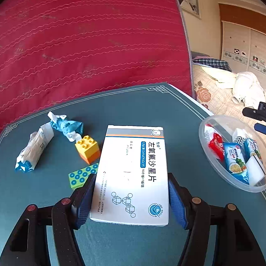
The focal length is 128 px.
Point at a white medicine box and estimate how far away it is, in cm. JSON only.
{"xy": [133, 172], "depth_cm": 10.7}
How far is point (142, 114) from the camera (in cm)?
34.5
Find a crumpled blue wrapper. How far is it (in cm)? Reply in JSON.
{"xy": [66, 127], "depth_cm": 24.6}
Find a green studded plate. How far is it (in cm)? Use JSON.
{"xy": [81, 177], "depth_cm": 19.7}
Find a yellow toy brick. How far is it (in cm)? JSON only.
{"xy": [87, 147], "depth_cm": 21.5}
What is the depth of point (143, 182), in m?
0.102
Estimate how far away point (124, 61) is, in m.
0.522
